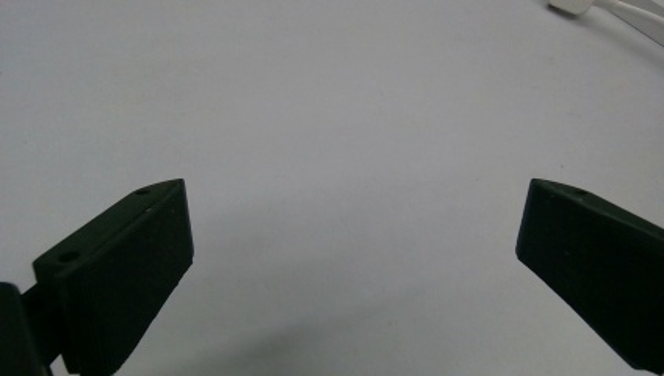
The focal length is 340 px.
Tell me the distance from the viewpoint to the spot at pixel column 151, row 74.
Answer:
21.0 cm
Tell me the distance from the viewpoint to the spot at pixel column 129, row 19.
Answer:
23.6 cm
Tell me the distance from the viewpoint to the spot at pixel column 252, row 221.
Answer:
16.5 cm
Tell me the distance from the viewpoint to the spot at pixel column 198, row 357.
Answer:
13.0 cm
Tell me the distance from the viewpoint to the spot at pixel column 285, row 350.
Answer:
13.6 cm
